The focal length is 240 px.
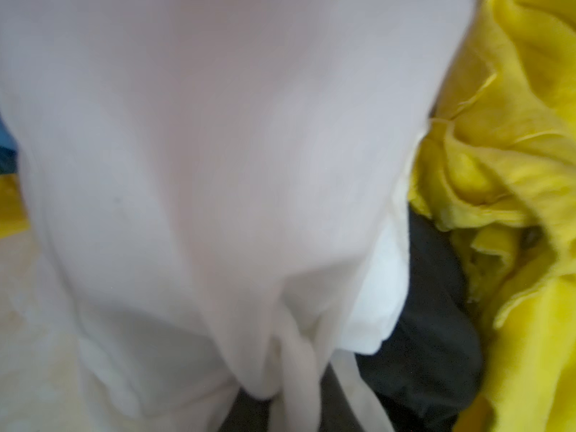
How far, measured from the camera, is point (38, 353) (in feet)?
0.451

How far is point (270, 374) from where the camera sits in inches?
2.56

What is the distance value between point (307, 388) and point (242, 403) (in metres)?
0.015

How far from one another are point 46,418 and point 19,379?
25mm

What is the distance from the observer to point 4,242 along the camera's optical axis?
13.8 centimetres

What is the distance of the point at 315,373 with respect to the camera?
0.204 ft

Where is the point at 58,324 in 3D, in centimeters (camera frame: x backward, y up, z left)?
(-14.2, -5.9, 13.4)

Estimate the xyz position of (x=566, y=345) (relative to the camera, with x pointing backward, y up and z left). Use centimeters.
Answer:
(-12.2, -6.1, -13.9)

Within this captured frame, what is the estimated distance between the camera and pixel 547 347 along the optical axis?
0.398ft

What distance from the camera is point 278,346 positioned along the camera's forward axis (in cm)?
7.3

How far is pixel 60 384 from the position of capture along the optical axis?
0.139 metres

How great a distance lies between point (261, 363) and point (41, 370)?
0.506 ft

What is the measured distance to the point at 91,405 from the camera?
0.141 m
